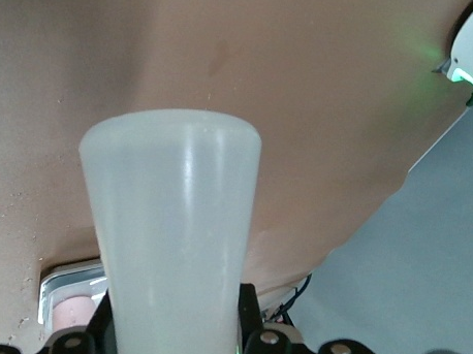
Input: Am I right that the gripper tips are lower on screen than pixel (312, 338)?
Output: no
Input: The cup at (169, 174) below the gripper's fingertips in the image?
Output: no
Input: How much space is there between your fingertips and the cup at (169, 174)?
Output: approximately 3.0 in
